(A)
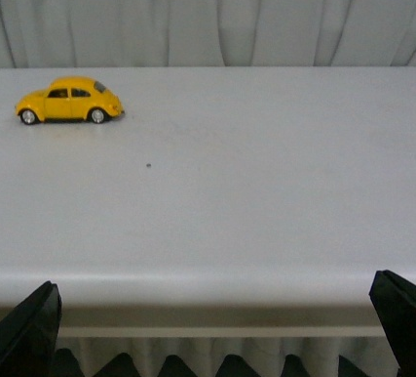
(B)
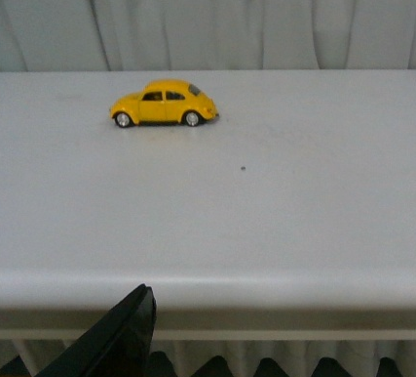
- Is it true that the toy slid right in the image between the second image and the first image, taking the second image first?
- no
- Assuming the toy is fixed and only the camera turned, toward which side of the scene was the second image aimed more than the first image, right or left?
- left
